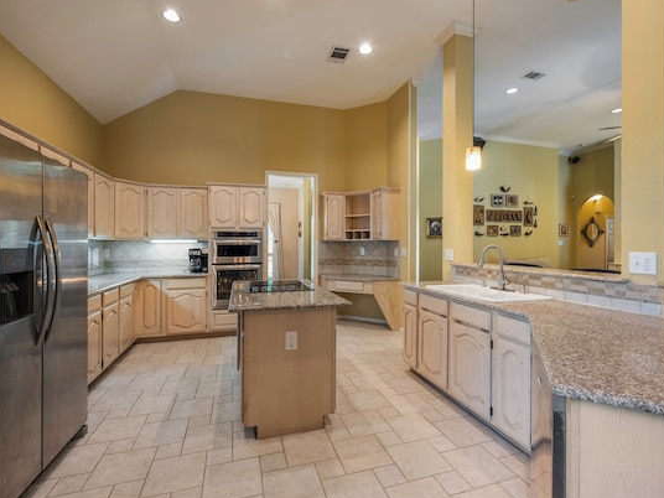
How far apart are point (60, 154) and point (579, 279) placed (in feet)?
14.2

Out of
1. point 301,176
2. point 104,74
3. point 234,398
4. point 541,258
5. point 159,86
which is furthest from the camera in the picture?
point 541,258

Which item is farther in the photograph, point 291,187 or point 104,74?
point 291,187

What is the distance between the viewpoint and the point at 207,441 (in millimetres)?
2150

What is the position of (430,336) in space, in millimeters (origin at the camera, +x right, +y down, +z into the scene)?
(860, 763, 2839)

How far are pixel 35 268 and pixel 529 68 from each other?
5384mm

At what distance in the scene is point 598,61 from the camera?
401cm

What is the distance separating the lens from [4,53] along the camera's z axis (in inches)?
107

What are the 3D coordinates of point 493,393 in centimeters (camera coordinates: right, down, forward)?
(107, 95, 214)

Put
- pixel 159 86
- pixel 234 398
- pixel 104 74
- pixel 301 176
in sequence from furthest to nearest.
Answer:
pixel 301 176
pixel 159 86
pixel 104 74
pixel 234 398

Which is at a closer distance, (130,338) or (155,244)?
(130,338)

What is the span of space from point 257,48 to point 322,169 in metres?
2.00

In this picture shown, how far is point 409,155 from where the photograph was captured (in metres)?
4.68

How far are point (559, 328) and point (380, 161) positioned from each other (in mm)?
4208

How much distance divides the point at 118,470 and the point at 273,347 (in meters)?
1.08

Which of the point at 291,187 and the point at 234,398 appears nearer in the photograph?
the point at 234,398

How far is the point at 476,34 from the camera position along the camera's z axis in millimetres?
3542

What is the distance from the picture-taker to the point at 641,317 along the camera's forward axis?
1.66 m

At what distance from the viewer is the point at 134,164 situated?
4.68 m

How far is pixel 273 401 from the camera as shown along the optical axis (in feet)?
7.29

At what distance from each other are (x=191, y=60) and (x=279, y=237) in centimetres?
432

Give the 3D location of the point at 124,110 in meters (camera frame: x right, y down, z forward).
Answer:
(-2.86, -1.91, 4.56)

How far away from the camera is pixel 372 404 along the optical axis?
8.69ft
